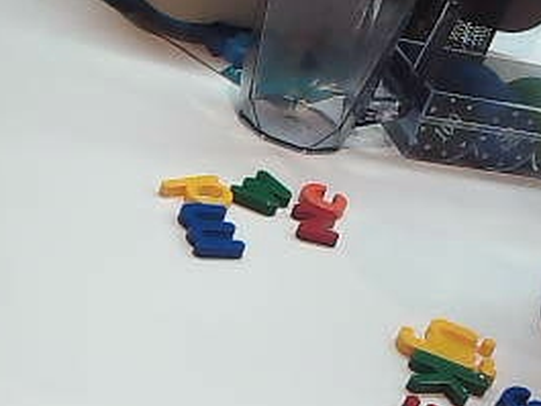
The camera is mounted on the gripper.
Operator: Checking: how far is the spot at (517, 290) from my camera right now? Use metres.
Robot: about 0.451 m
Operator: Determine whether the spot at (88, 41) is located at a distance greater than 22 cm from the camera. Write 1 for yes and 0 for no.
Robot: 1
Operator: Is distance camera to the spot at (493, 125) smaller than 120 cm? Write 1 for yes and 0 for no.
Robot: 1
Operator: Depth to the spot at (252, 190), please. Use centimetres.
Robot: about 44.2 cm
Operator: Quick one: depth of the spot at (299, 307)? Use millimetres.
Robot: about 383 mm
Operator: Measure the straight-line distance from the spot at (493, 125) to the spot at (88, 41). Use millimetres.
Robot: about 239 mm
